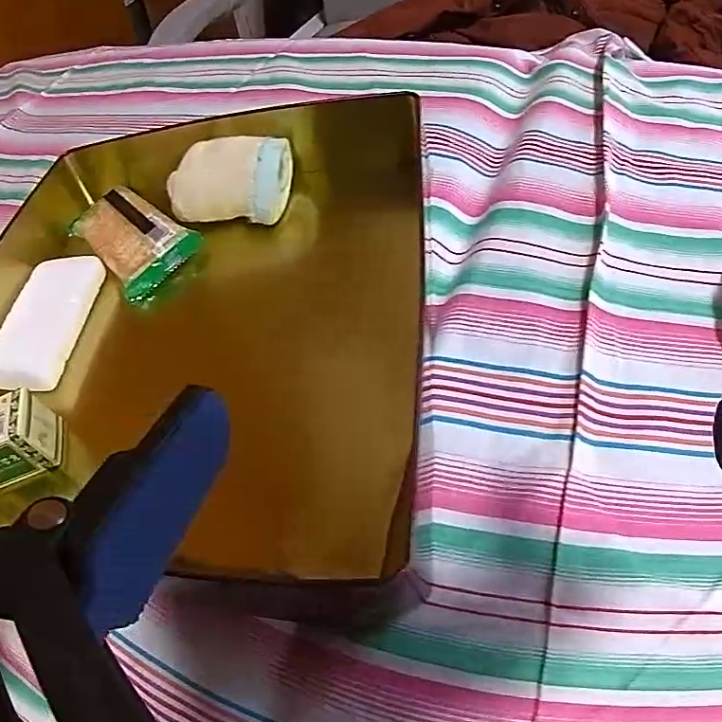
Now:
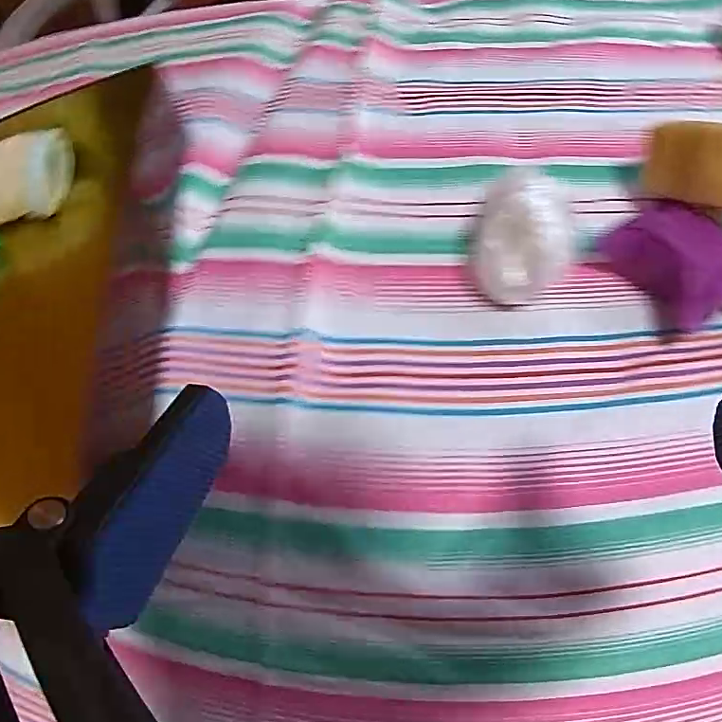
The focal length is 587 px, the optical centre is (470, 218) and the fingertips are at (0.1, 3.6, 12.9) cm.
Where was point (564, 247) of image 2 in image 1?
out of view
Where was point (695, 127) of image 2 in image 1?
out of view
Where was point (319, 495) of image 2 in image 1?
[603, 524]
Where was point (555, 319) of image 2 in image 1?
out of view
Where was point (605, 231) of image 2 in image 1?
out of view
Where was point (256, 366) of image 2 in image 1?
[533, 402]
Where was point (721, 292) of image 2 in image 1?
out of view
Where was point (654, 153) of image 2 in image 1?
out of view
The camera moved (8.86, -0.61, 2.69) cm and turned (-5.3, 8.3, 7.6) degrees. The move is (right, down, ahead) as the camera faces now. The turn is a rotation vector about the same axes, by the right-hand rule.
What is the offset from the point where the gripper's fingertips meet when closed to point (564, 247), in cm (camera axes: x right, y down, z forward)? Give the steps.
In image 1: out of view, so can't triangulate
Estimated depth ≈ 23.1 cm
Right of the camera = (x - centre x) · depth / focal length = (564 - 470) · 23.1 / 587 = 3.7 cm
Down from the camera = (y - centre y) · depth / focal length = (247 - 218) · 23.1 / 587 = 1.1 cm
Offset = (right, down, depth) - fingertips = (3.7, 1.1, 23.1) - (0.1, 3.6, 12.9) = (3.6, -2.5, 10.2) cm
Is that point where the fingertips would close? no
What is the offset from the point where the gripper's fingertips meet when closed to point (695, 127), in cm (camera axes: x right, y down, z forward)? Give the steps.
In image 1: out of view, so can't triangulate
Estimated depth ≈ 24.5 cm
Right of the camera ≈ 10.0 cm
Down from the camera ≈ -4.1 cm
Offset = (right, down, depth) - fingertips = (10.0, -4.1, 24.5) - (0.1, 3.6, 12.9) = (9.9, -7.7, 11.6) cm
Is that point where the fingertips would close? no
